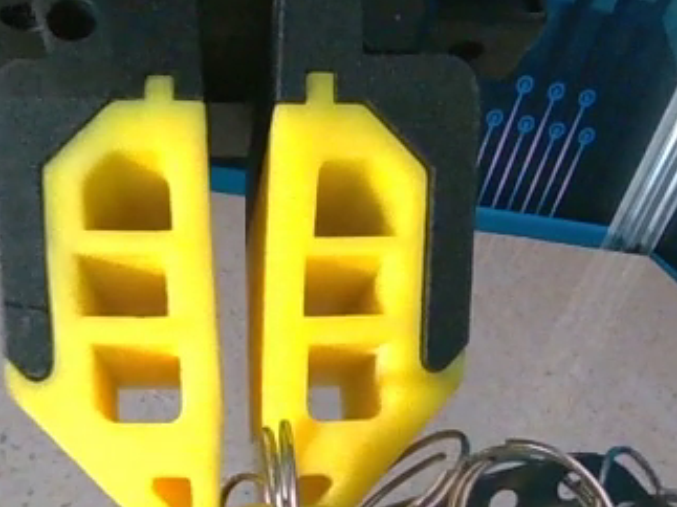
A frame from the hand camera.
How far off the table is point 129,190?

It's 24.9 cm up.

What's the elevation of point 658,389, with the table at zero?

Its height is 0.0 cm.

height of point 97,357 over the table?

Its height is 23.1 cm.

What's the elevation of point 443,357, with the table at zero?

Its height is 24.1 cm.

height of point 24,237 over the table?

Its height is 24.3 cm.

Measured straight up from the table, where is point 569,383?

It's 0.0 cm up.

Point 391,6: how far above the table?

It's 27.8 cm up.

